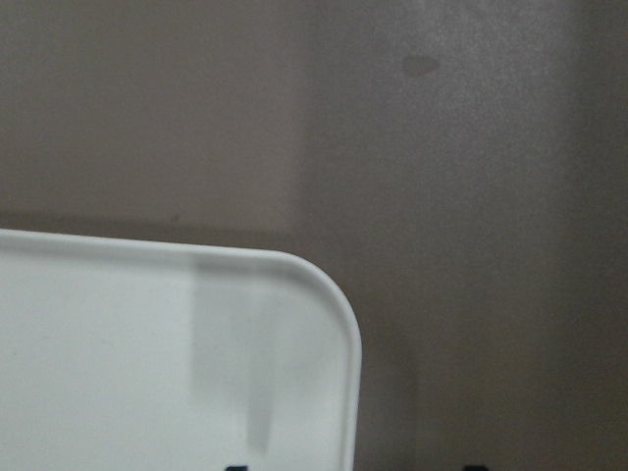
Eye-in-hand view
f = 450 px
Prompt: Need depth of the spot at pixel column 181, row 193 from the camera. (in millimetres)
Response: 188

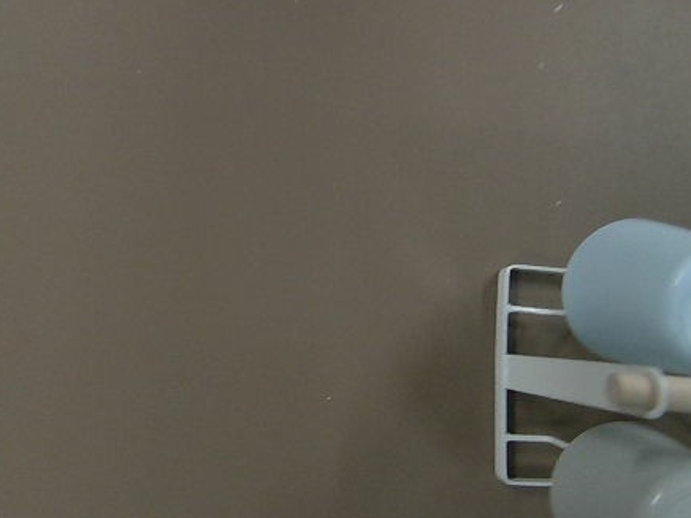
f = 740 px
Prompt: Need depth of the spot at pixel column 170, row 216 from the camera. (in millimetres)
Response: 445

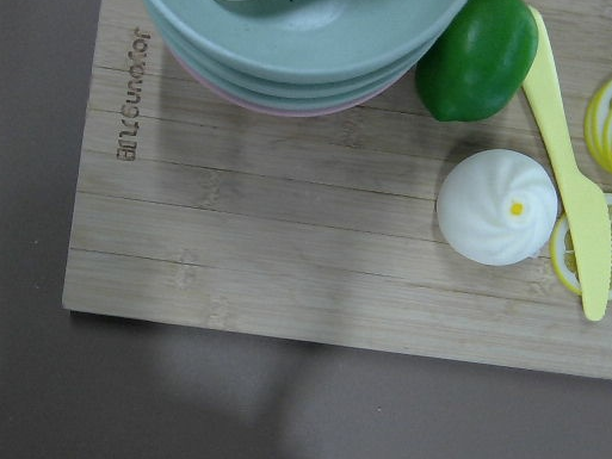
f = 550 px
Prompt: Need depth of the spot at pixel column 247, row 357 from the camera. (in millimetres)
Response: 314

